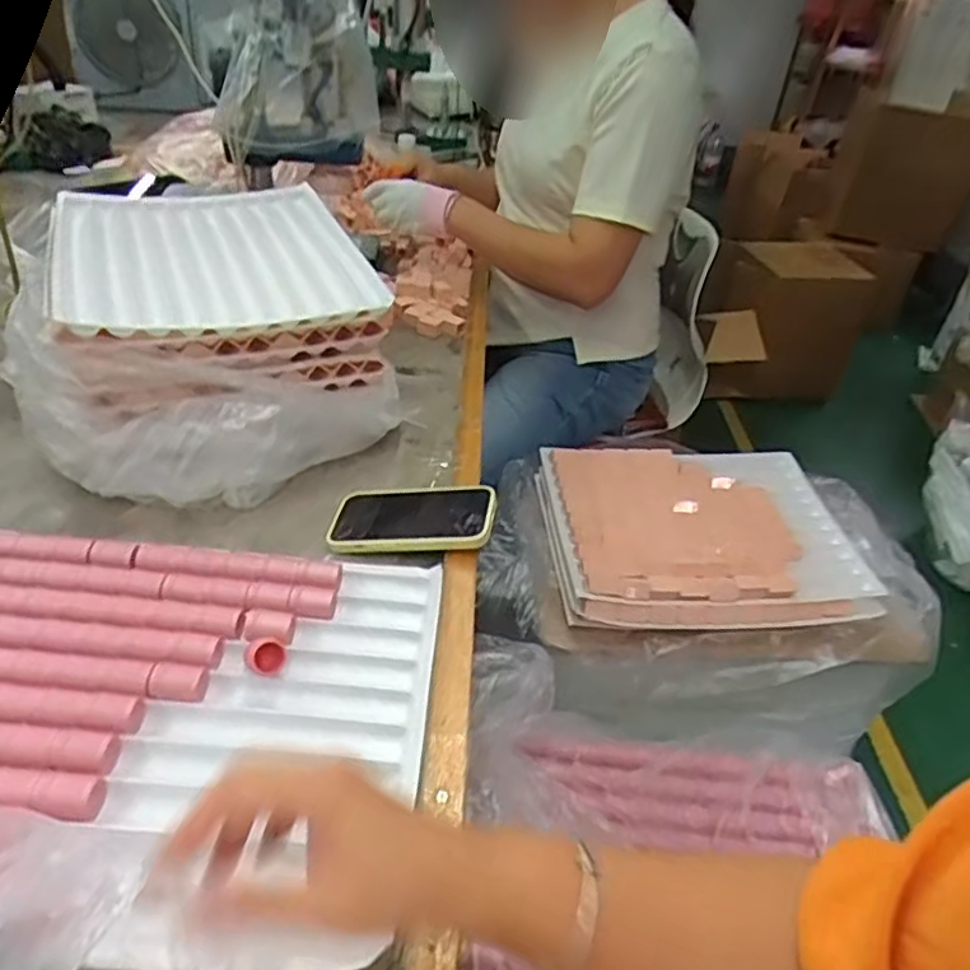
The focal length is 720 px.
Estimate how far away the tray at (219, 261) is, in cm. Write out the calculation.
Edge pixels: (47, 309), (393, 293)
Actual span ≈ 38.3 cm
Apparent span = sqrt((393 - 47)^2 + (309 - 293)^2) = 346 px
Depth = focal length * actual span / apparent span = 720 * 38.3 / 346 = 79.7 cm
